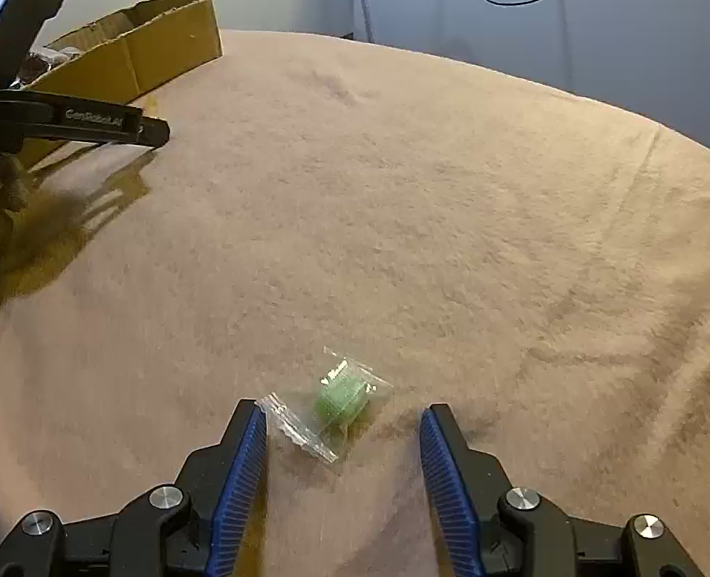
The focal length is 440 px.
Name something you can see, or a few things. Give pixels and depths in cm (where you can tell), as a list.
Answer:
- clear wrapper (339, 397)
- box (164, 36): 30.9 cm

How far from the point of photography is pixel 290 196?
0.677 ft

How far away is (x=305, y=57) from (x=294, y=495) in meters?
0.337

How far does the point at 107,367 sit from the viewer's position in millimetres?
145

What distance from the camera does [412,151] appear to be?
22.6 centimetres

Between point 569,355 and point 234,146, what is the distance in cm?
20.8

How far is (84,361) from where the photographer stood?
0.147 m

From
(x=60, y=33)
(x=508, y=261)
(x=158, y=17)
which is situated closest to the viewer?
(x=508, y=261)

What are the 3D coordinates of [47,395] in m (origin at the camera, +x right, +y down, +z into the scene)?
(-0.118, 0.041, 0.137)

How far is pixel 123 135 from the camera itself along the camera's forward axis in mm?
196

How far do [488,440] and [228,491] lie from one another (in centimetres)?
7.7

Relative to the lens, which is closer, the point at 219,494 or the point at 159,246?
the point at 219,494

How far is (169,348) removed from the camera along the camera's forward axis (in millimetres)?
150

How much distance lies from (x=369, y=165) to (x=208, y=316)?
114mm

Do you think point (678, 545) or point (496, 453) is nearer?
point (678, 545)

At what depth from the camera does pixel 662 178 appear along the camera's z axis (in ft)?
0.667

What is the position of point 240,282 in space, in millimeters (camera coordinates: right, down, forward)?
(-45, -3, 171)

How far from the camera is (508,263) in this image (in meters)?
0.168
